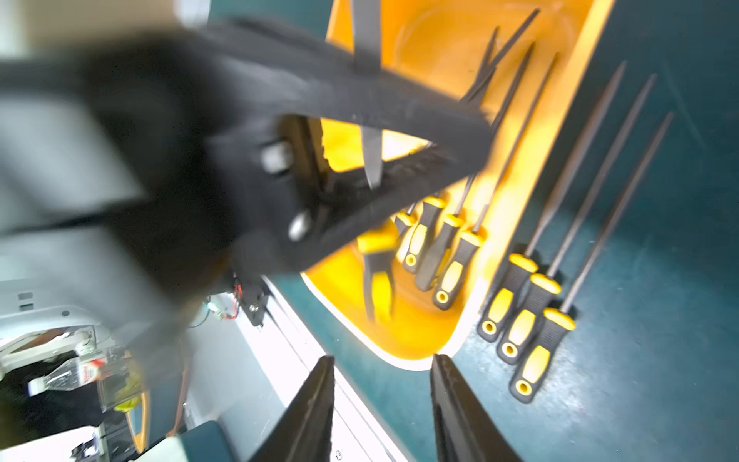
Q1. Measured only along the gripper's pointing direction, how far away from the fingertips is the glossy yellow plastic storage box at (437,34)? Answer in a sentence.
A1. Along the gripper's pointing direction, the glossy yellow plastic storage box at (437,34) lies ahead of the fingertips by 7.4 in.

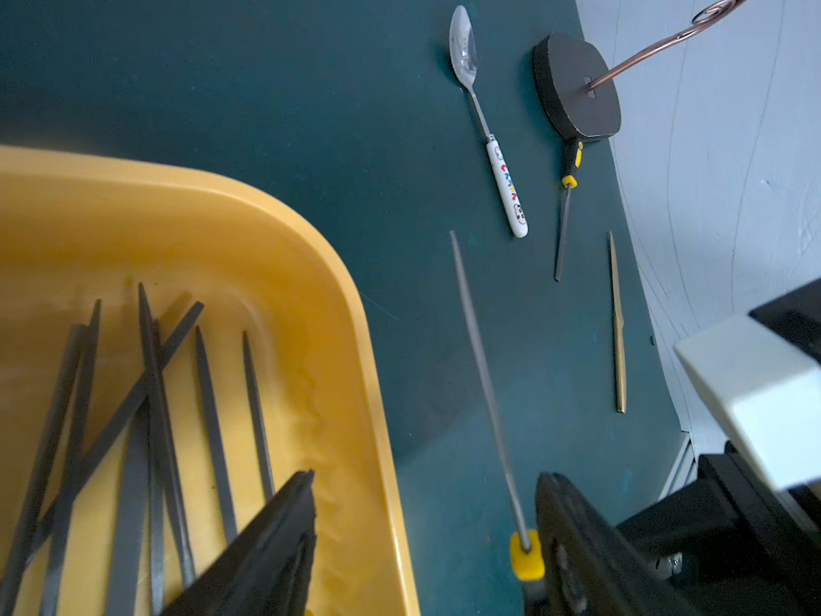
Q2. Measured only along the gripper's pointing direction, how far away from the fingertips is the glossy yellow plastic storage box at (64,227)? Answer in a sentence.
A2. Along the gripper's pointing direction, the glossy yellow plastic storage box at (64,227) lies ahead of the fingertips by 1.2 in.

